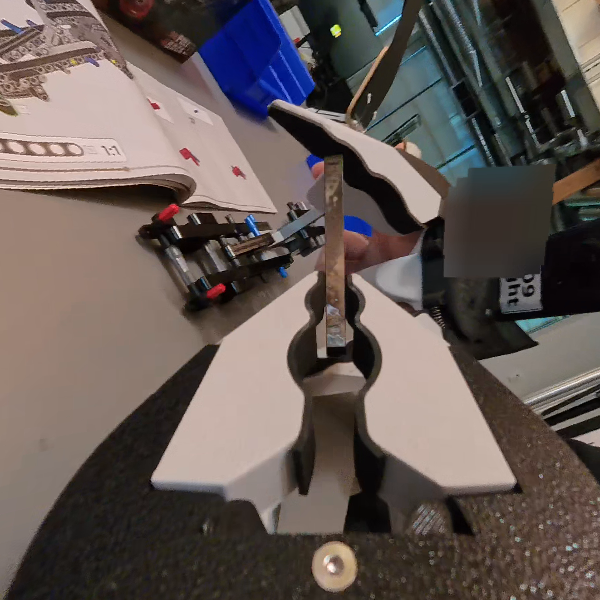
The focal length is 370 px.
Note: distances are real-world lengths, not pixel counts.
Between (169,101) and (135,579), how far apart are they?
0.373 metres

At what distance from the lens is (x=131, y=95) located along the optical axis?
0.234 m

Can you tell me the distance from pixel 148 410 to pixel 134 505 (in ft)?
0.071

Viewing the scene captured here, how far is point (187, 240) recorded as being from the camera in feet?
0.737

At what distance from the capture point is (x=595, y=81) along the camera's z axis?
2.817 m

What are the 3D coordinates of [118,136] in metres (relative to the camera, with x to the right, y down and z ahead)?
(-0.096, -0.087, 0.214)

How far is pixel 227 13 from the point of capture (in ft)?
1.302

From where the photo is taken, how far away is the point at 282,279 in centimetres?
36.7

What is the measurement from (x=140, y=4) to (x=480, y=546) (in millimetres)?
433

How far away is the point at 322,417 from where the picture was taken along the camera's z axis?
29.1cm

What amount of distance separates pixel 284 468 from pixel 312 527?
0.175m

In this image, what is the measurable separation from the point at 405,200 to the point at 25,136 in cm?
17.5

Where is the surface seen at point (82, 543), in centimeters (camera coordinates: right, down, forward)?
(-3.3, 3.8, 5.8)

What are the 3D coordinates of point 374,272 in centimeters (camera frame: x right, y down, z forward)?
(4.7, -1.6, 22.0)

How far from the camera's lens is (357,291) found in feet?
0.393

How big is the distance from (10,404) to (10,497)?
0.092 feet

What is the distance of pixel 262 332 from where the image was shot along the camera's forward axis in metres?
0.102

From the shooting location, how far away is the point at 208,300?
0.210 m
